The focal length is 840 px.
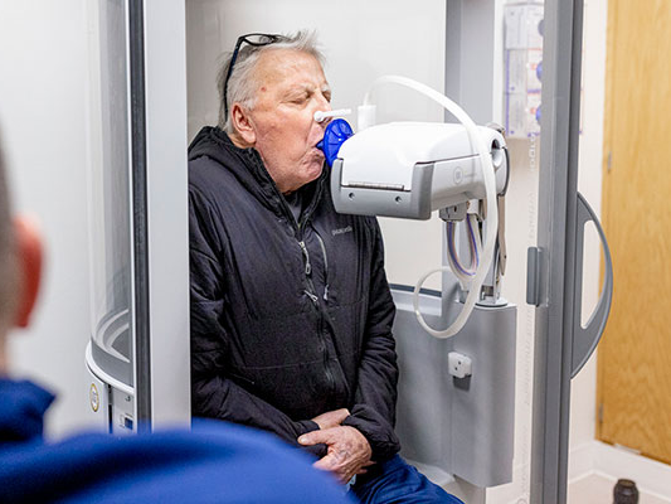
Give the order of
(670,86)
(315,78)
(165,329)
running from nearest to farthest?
(165,329) < (315,78) < (670,86)

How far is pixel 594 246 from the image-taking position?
10.1ft

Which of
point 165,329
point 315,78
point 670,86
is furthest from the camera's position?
point 670,86

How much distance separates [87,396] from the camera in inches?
57.7

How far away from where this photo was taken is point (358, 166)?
137 centimetres

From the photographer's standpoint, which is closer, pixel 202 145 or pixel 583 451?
pixel 202 145

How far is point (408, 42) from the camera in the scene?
162 centimetres

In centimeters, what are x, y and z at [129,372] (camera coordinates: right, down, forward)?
(-32, 19, 131)

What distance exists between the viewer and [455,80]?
65.8 inches

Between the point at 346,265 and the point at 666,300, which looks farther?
the point at 666,300

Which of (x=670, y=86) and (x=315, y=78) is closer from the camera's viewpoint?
(x=315, y=78)

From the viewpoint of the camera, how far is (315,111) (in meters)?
1.50

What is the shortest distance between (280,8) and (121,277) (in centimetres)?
54

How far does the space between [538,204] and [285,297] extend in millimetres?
560

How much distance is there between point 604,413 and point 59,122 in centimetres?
246

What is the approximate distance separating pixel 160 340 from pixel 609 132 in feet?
7.67

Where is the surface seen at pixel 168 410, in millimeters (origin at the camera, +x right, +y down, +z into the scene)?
(-257, 243, 1298)

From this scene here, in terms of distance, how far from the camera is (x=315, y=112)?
1499 mm

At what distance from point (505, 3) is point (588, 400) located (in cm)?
201

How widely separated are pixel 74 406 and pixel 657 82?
236 centimetres

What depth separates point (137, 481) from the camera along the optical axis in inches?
16.3

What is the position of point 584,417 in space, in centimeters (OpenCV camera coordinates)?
(96, 64, 326)

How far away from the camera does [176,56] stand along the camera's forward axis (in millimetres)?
1216
